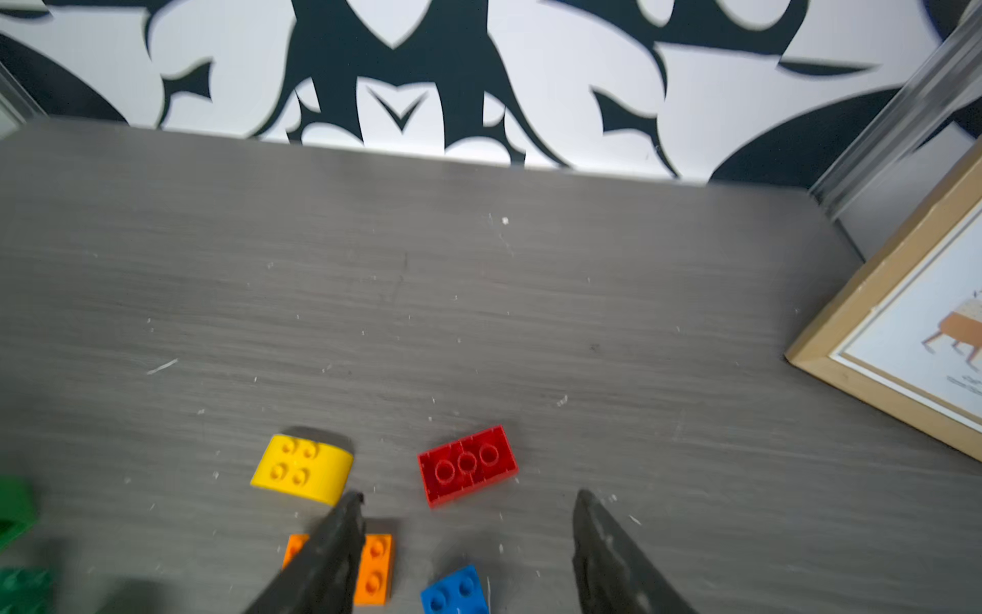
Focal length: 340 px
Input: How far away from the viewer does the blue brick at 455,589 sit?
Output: 18.8 centimetres.
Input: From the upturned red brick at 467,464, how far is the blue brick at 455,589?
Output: 6.3 centimetres.
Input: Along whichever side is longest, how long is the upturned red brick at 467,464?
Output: 6.2 centimetres.
